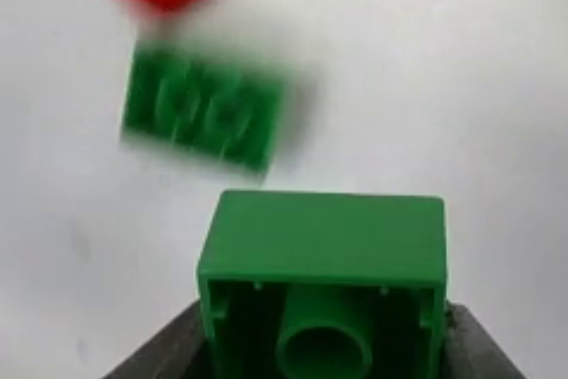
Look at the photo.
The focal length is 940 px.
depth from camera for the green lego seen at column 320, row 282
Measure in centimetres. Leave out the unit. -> 12.0
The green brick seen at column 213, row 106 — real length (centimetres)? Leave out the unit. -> 4.7
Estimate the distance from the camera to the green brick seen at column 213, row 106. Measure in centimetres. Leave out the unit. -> 27.3
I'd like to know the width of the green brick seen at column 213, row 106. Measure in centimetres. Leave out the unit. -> 2.9
